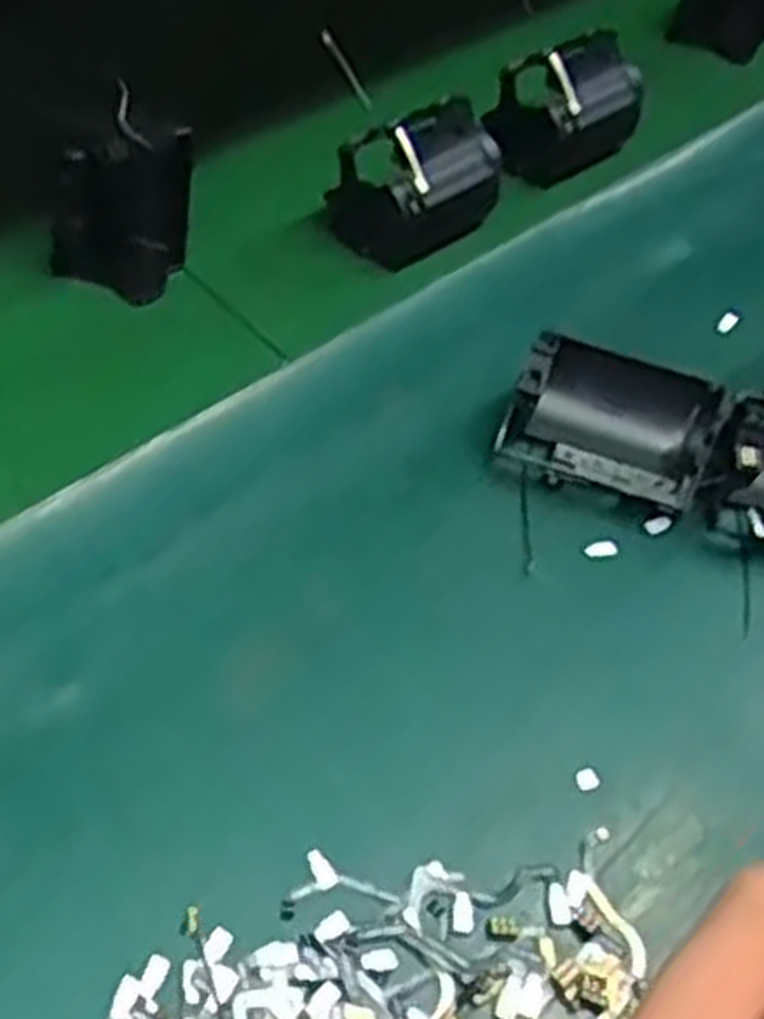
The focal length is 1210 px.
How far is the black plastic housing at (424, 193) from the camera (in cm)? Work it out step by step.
Edge pixels: (331, 231), (496, 142)
Actual size ≈ 8.0 cm
Apparent size = √((496 − 331)² + (231 − 142)²) = 187 px
Distance = focal length × actual size / apparent size = 1210 × 8.0 / 187 = 51.8 cm
